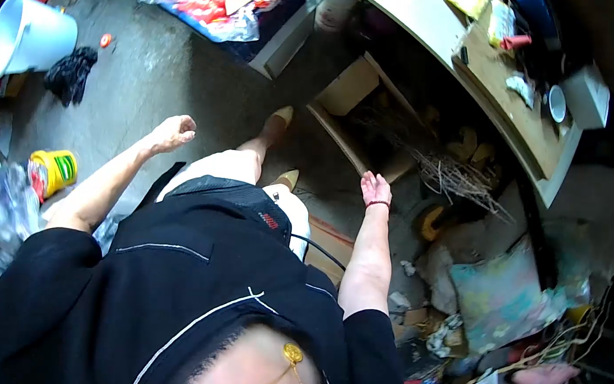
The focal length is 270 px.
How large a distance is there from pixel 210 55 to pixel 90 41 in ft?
2.754

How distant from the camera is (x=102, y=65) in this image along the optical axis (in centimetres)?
109.1

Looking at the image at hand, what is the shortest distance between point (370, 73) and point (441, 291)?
1.121m

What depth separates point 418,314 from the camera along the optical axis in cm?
145.7

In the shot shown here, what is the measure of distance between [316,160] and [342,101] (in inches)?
15.22

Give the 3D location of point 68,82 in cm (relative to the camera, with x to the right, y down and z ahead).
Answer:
(-140.5, -65.2, 104.6)

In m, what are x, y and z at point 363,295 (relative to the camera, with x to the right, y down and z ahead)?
(0.084, 0.148, 0.366)

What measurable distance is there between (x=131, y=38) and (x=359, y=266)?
1.502 meters

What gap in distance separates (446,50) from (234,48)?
969 millimetres

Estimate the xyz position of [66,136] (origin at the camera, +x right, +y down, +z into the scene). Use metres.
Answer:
(-1.506, -0.343, 1.182)

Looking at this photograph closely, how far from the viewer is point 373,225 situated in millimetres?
534

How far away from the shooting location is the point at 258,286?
0.239 m

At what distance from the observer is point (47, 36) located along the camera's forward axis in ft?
2.789

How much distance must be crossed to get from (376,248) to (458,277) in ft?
3.236

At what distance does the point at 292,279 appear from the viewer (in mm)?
267

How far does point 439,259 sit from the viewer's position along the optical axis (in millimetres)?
1267

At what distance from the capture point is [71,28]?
954 mm

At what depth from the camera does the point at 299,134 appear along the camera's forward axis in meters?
1.220
